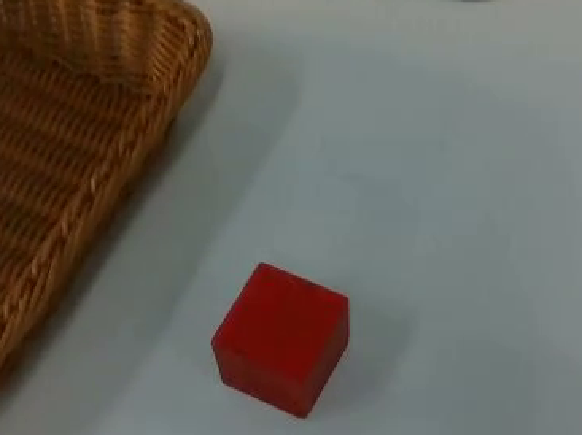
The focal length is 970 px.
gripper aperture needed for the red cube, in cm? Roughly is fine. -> 6 centimetres
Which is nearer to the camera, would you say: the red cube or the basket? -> The red cube
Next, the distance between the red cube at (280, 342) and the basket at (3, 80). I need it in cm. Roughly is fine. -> 26 centimetres
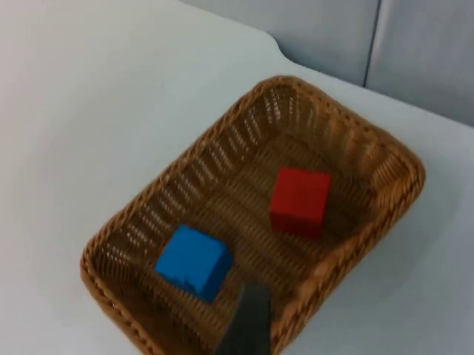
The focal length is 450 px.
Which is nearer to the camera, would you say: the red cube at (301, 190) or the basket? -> The red cube
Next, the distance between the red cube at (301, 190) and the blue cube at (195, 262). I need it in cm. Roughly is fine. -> 12 centimetres
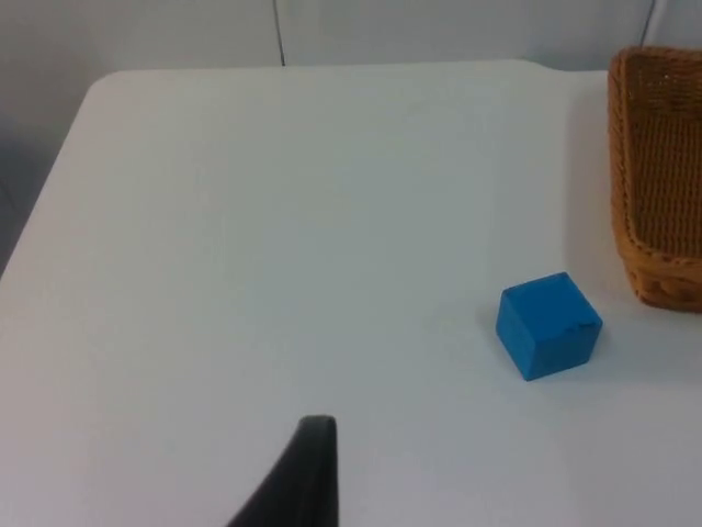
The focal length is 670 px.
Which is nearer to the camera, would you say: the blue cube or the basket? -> The blue cube
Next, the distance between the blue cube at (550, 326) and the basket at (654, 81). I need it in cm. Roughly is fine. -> 33 centimetres
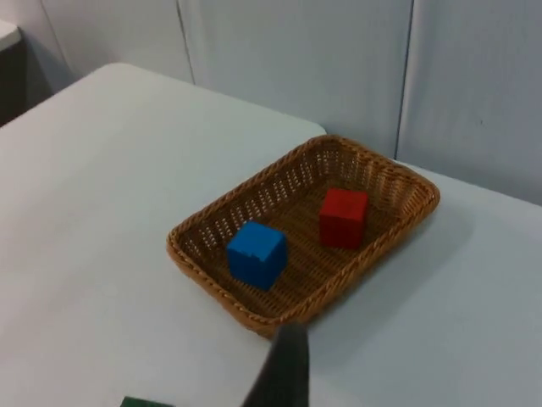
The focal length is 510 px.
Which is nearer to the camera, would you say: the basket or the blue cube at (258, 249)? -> The blue cube
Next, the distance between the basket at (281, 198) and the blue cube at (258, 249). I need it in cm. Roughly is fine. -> 13 centimetres
